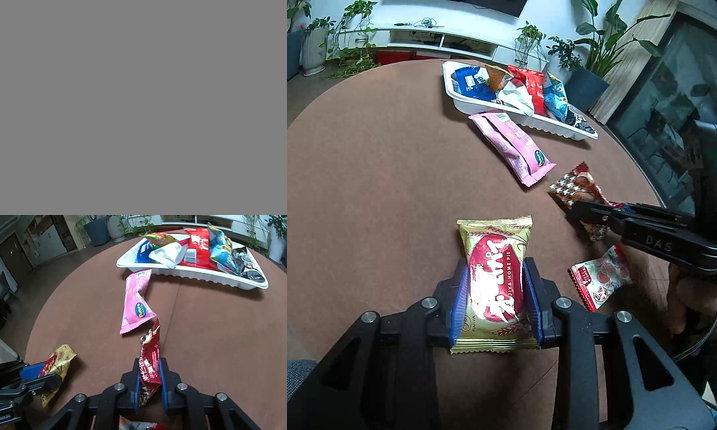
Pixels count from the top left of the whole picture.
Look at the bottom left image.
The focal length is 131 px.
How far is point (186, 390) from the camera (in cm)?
7.0
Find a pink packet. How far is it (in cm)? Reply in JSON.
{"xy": [136, 300], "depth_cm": 17.1}
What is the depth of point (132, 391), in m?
0.07
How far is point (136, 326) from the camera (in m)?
0.16
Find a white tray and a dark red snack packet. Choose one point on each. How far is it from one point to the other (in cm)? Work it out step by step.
White tray: at (192, 273), depth ~ 19.7 cm
Dark red snack packet: at (151, 349), depth ~ 11.2 cm
Difference across the image ~ 13.1 cm
Depth difference = 19.7 - 11.2 = 8.5 cm
Total distance = sqrt(difference across the image**2 + depth difference**2) = sqrt(13.1**2 + 8.5**2) = 15.6 cm
